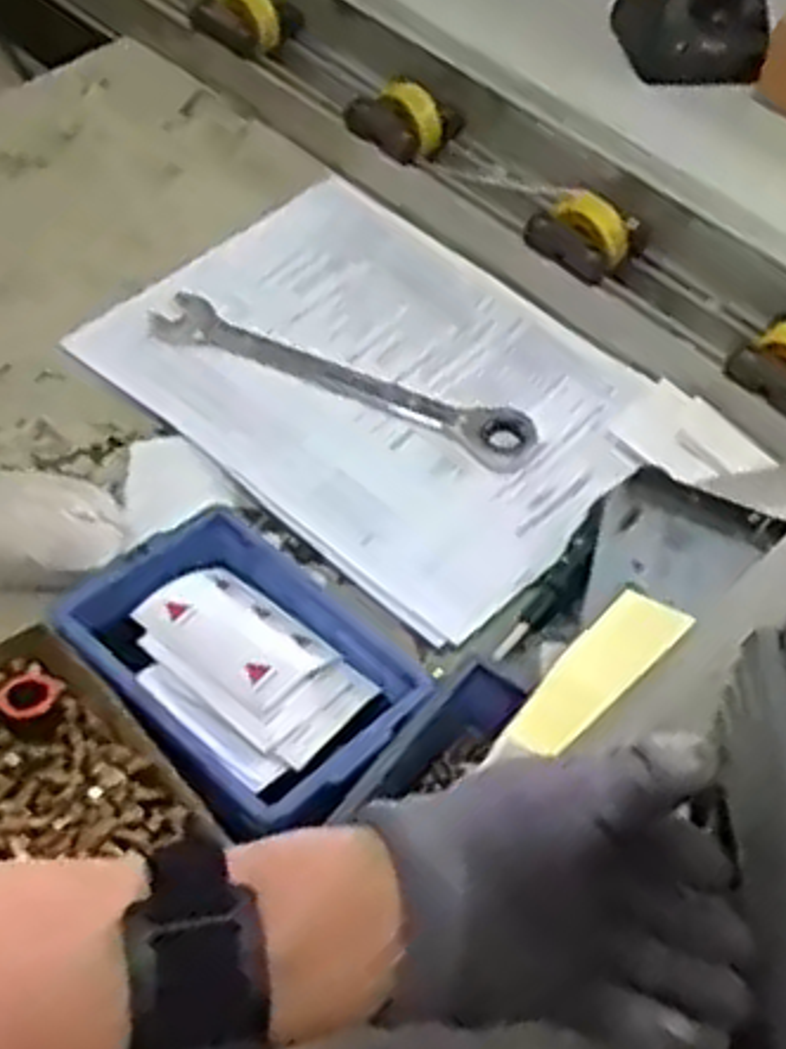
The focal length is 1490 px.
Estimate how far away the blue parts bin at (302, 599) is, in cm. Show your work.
Edge pixels: (125, 556), (338, 806)
Actual span across the view ≈ 14.5 cm
Span in the image = sqrt((338 - 125)^2 + (806 - 556)^2) = 328 px
Distance from the camera = focal length * actual span / span in the image = 1490 * 14.5 / 328 = 65.9 cm
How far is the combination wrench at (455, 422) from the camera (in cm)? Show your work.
Edge pixels: (152, 314), (532, 449)
Actual span across the view ≈ 22.1 cm
Span in the image = sqrt((532 - 152)^2 + (449 - 314)^2) = 403 px
Distance from the camera = focal length * actual span / span in the image = 1490 * 22.1 / 403 = 81.7 cm
